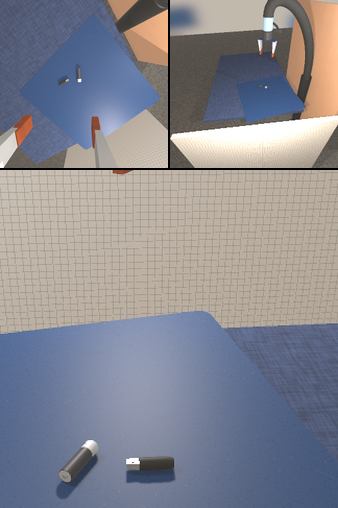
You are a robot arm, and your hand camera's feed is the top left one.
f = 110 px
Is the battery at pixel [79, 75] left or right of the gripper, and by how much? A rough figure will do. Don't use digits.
right by one centimetre
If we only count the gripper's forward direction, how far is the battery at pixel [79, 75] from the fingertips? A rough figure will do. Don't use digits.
twenty-seven centimetres
